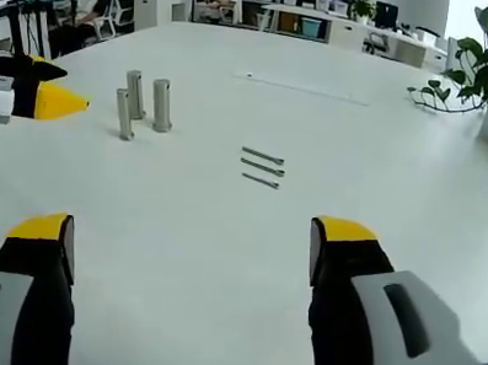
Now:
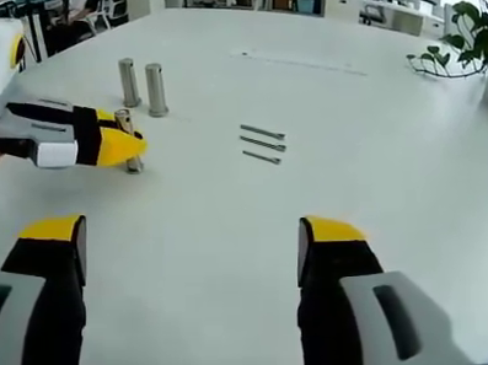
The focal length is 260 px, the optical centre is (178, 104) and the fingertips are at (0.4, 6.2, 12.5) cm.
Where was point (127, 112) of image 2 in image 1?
[130, 123]
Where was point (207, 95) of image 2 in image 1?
[210, 114]
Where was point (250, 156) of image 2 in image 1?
[250, 178]
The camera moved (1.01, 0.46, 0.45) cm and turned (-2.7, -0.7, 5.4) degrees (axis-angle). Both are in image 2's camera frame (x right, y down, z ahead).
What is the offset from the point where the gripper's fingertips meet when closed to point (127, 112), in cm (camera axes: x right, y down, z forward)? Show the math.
In image 1: (130, 123)
Lens distortion: small
Without the rotation = (130, 123) rotated by (2.7, 0.7, -5.4) degrees = (135, 115)
Disparity in x = 135 − 127 = 8 px, too small to triangulate
Depth by eye ≈ 21.6 cm
Right of the camera = (x − centre x) × depth / focal length = (127 − 178) × 21.6 / 260 = -4.2 cm
Down from the camera = (y − centre y) × depth / focal length = (112 − 104) × 21.6 / 260 = 0.7 cm
From the fingertips = (right, down, depth) − fingertips = (-4.2, 0.7, 21.6) − (0.4, 6.2, 12.5) = (-4.6, -5.5, 9.1) cm
Is that point where the fingertips would close? no
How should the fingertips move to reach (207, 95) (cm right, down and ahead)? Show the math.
In image 1: (210, 114)
Lens distortion: small
Without the rotation = (210, 114) rotated by (2.7, 0.7, -5.4) degrees = (213, 99)
Disparity in x = 213 − 207 = 6 px, too small to triangulate
Depth by eye ≈ 36.8 cm
Right of the camera = (x − centre x) × depth / focal length = (207 − 178) × 36.8 / 260 = 4.1 cm
Down from the camera = (y − centre y) × depth / focal length = (95 − 104) × 36.8 / 260 = -1.3 cm
From the fingertips = (right, down, depth) − fingertips = (4.1, -1.3, 36.8) − (0.4, 6.2, 12.5) = (3.7, -7.5, 24.3) cm
Is that point where the fingertips would close? no
